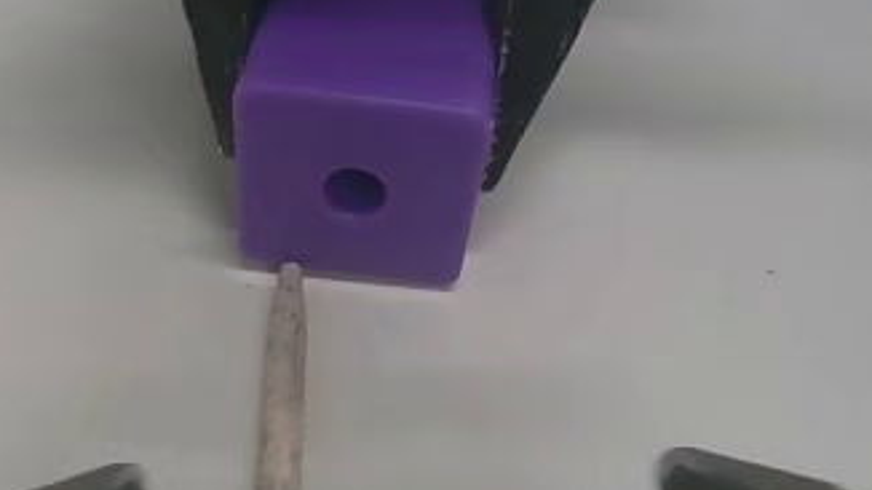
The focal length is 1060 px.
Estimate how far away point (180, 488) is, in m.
0.120
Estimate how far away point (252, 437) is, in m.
0.124
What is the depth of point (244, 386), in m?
0.127
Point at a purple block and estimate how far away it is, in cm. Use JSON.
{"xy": [367, 84], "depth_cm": 11.5}
